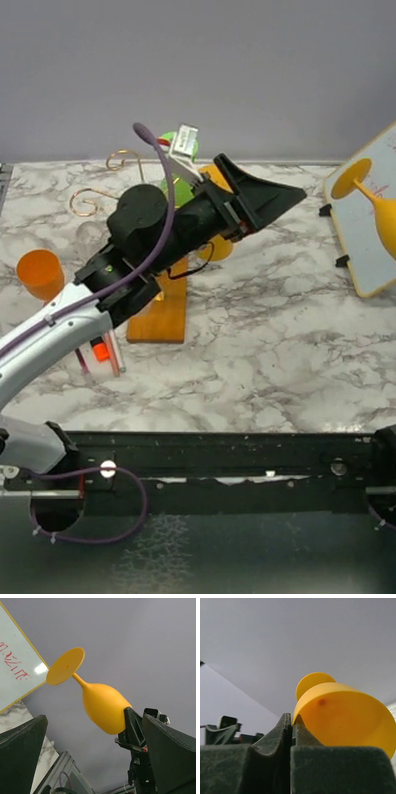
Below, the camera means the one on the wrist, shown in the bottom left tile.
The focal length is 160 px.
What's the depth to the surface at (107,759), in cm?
77.7 cm
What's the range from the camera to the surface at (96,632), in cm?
62.5 cm
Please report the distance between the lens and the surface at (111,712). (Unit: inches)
11.4 in
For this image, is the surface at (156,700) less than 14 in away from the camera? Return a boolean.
false
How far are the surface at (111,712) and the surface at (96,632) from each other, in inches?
17.2 in
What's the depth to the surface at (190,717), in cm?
64.4 cm
